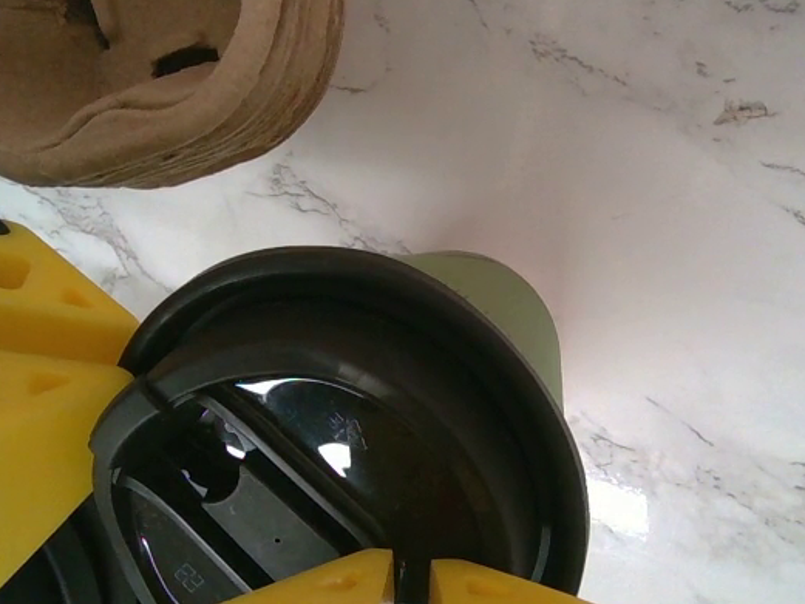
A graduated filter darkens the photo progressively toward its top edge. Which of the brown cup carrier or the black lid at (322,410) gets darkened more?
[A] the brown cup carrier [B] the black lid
[A] the brown cup carrier
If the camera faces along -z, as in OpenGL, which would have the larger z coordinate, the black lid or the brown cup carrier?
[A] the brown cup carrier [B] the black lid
[B] the black lid
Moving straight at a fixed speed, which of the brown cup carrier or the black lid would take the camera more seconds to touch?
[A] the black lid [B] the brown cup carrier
[B] the brown cup carrier
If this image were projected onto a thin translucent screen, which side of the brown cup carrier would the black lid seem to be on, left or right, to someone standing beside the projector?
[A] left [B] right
[B] right
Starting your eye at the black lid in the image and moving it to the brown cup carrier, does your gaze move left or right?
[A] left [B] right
[A] left
